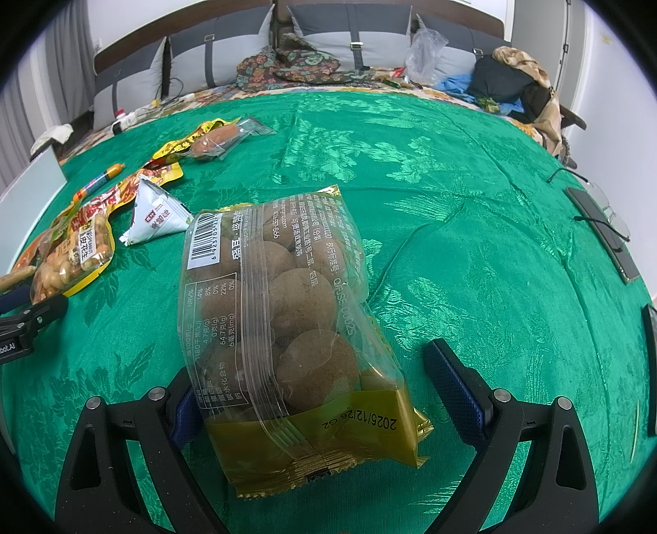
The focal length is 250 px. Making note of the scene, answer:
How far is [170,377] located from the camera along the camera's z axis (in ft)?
0.336

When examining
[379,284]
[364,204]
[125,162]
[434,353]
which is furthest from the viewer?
[125,162]

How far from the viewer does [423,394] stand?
0.329 ft

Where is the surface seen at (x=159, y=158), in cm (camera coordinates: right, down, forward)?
(-18.8, -12.9, 22.3)

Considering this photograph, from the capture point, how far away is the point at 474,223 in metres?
0.166

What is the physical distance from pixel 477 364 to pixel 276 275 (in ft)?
0.354

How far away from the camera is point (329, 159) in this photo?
0.221m

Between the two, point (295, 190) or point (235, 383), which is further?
point (295, 190)

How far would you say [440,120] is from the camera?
0.312 meters

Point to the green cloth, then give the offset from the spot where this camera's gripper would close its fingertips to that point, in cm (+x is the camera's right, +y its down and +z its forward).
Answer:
[472, 229], offset (10.9, -6.7, 3.3)

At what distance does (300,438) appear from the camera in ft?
0.212

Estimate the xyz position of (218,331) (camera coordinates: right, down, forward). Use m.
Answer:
(-0.034, 0.019, 0.075)

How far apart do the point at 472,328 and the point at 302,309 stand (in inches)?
3.89

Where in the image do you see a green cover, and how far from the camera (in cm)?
[431, 173], 20.8 cm

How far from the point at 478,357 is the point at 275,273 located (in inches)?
4.28

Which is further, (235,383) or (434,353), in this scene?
(434,353)

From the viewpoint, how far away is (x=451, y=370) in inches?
3.26

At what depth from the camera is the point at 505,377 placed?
0.099 m

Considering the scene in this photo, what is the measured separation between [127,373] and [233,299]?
0.097 metres

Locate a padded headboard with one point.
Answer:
[122,49]
